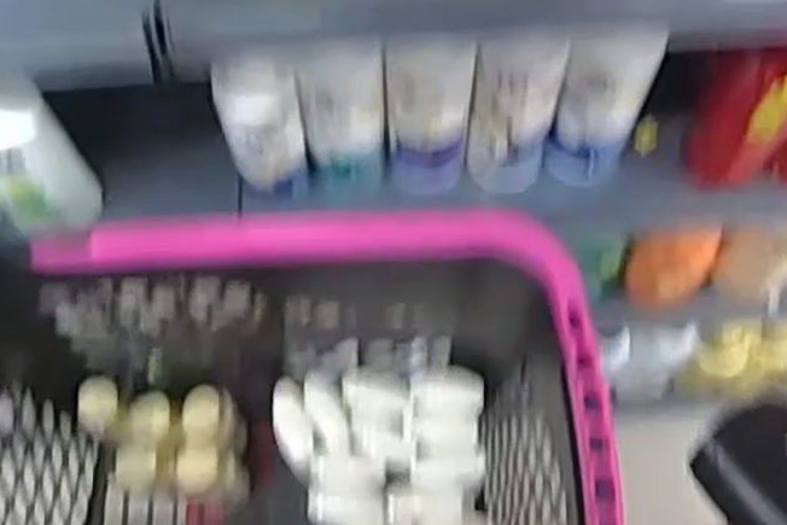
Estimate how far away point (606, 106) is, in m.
0.79
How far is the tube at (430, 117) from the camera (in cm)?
81.6
